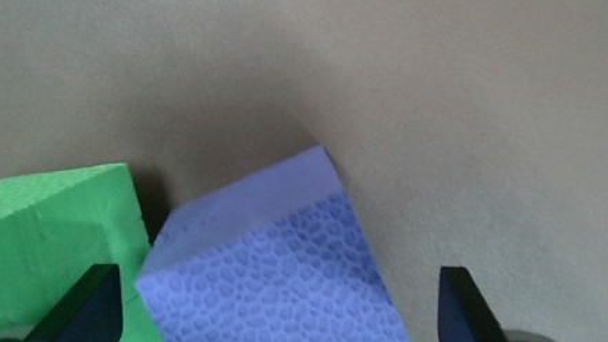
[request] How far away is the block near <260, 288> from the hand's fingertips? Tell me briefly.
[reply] The distance from the fingertips to the block near <260, 288> is 26 mm.
